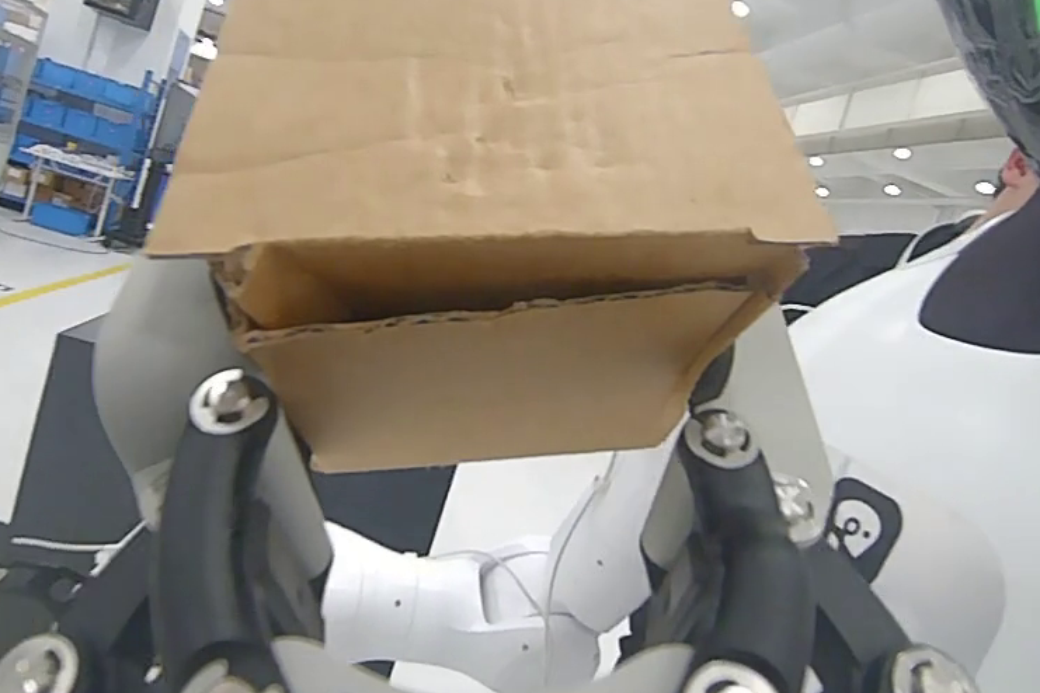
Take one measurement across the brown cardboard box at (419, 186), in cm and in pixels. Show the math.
Actual size ~ 8.4 cm
Opposite edges: (168, 188), (811, 185)
Size in the image = sqrt((811 - 168)**2 + (188 - 185)**2) = 643 px
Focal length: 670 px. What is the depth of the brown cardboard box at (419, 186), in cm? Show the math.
Distance from the camera = focal length * actual size / size in the image = 670 * 8.4 / 643 = 8.8 cm
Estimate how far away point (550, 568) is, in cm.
54.7
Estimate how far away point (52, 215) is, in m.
6.153
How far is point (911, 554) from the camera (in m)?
0.191
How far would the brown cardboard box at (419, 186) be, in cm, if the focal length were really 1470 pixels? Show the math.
Distance from the camera = focal length * actual size / size in the image = 1470 * 8.4 / 643 = 19.2 cm
